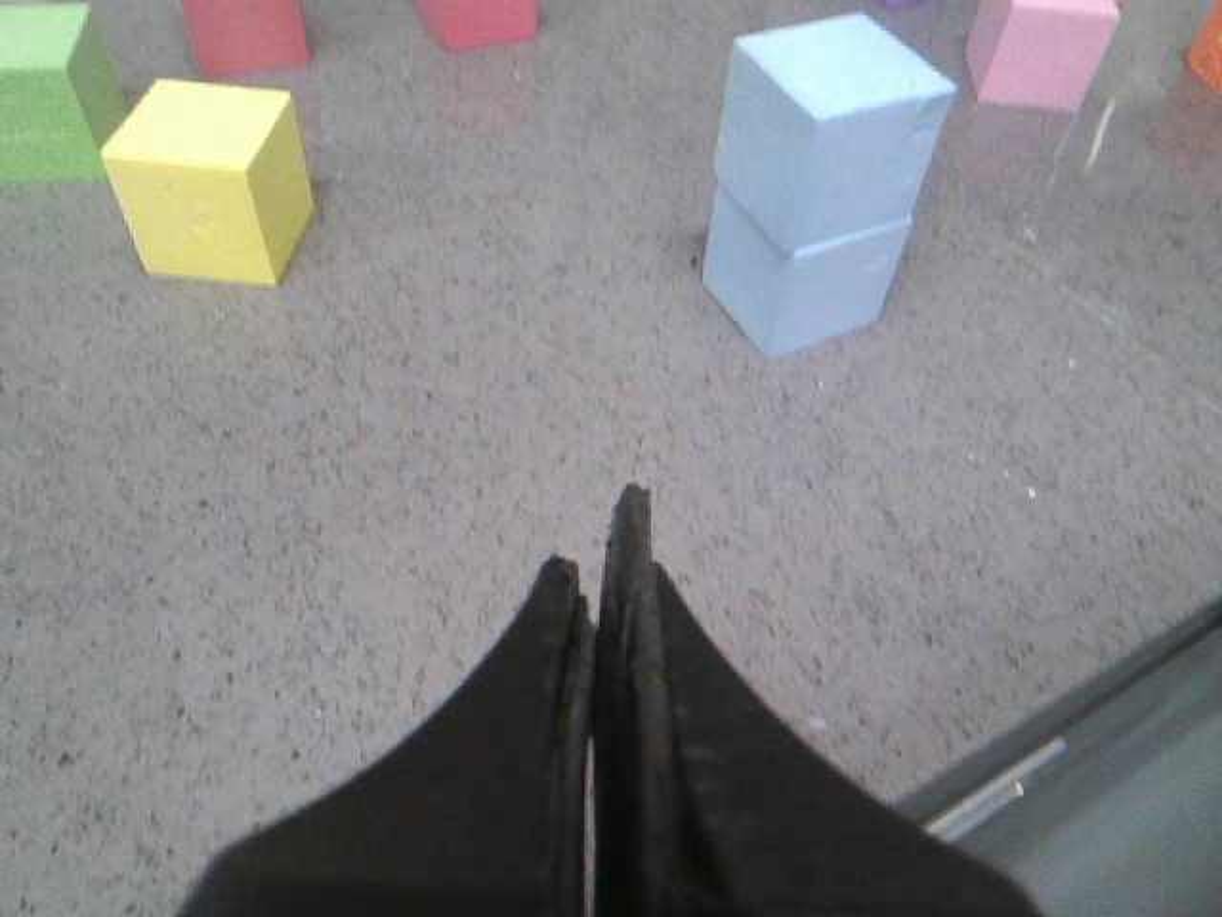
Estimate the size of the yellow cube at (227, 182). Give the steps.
Actual size ≈ 8.8 cm
Edge pixels: (107, 171), (310, 191)
Size in pixels = √((310 - 107)² + (191 - 171)²) = 204 px
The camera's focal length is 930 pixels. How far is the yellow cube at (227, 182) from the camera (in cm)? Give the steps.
Distance from the camera = focal length · actual size / size in pixels = 930 · 8.8 / 204 = 40.1 cm
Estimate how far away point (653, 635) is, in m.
0.092
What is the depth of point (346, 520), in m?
0.347
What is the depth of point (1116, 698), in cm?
33.7
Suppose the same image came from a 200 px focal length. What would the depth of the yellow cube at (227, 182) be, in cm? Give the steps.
Distance from the camera = focal length · actual size / size in pixels = 200 · 8.8 / 204 = 8.6 cm
